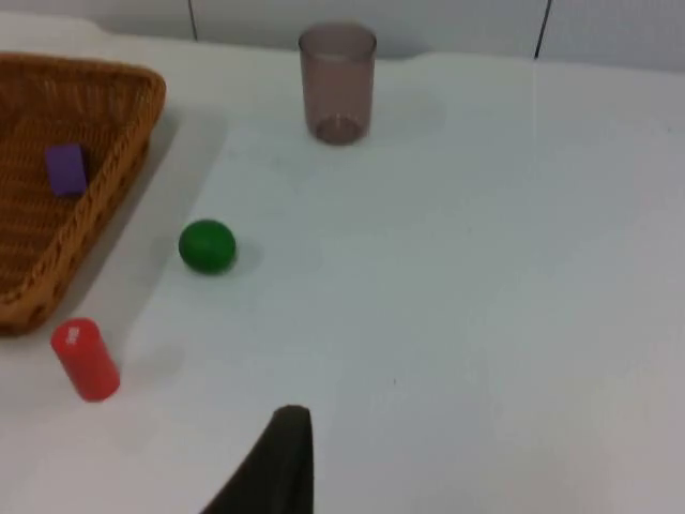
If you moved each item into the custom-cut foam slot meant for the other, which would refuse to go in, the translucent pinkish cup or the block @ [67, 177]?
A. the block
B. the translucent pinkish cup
B
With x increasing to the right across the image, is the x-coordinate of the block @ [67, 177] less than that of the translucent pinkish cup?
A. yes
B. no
A
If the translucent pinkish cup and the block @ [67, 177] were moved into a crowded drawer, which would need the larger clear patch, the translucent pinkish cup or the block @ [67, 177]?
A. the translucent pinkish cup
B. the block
A
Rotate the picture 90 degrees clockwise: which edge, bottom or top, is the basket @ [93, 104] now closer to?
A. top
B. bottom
A
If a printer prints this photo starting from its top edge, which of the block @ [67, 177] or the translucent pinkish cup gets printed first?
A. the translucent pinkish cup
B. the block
A
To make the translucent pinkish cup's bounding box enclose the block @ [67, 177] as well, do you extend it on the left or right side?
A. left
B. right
A
